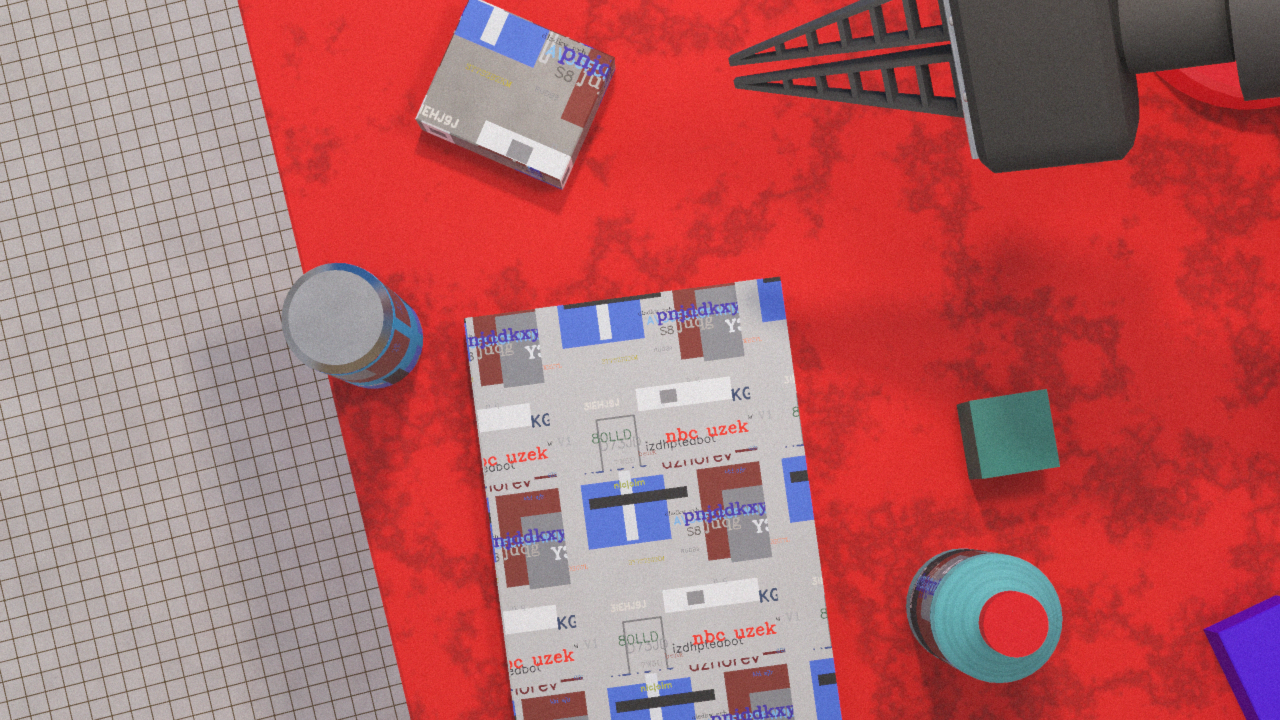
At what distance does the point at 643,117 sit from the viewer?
1.05 m

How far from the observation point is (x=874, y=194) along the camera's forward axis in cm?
104.6

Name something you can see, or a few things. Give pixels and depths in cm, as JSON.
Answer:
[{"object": "can", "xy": [351, 326], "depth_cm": 90.6}, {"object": "bottle", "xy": [985, 614], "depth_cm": 88.7}]

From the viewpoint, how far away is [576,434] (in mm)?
1015

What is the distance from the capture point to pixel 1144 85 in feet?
3.44

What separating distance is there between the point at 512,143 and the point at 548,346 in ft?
0.36

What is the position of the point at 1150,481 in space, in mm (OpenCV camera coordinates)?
(275, 65, 1035)

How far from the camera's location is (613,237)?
41.11 inches

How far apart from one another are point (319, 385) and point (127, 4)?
0.38m

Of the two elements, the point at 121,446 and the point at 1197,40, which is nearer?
the point at 1197,40

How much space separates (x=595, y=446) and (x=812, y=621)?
146 millimetres

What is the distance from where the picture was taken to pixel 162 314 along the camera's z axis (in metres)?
1.69

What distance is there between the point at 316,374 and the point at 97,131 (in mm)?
292

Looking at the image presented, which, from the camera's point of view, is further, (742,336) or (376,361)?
(742,336)

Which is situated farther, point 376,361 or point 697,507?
point 697,507

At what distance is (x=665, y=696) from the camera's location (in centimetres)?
100.5

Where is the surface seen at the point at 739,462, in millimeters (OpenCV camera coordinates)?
(52, 54, 1014)

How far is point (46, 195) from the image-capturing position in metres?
1.70
